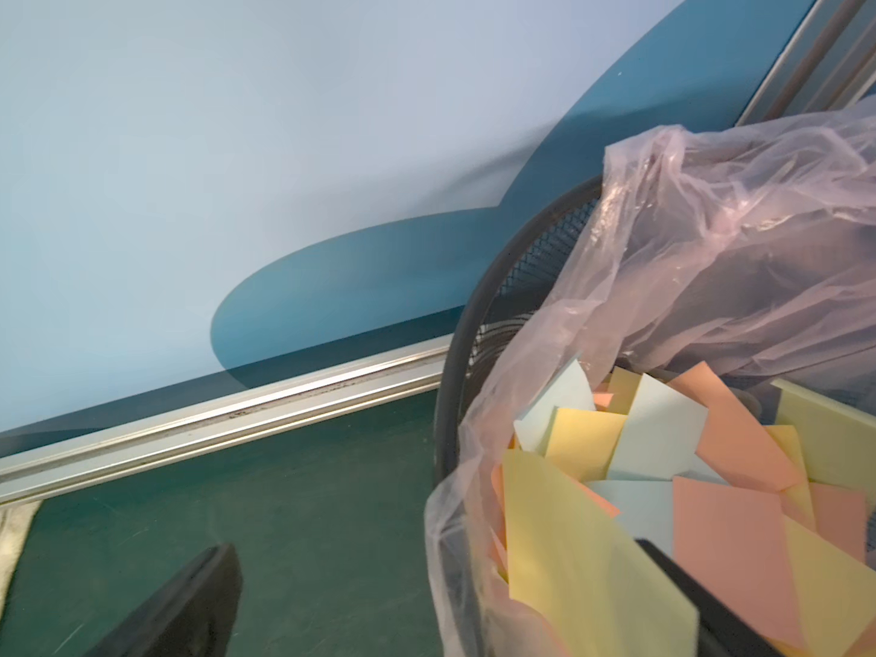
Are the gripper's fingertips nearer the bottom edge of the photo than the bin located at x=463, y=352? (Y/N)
Y
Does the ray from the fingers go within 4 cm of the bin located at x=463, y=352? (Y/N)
Y
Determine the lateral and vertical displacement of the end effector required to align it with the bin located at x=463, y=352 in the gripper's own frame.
right by 1.1 cm and up by 2.5 cm
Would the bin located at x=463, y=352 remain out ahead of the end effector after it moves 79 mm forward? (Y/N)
N
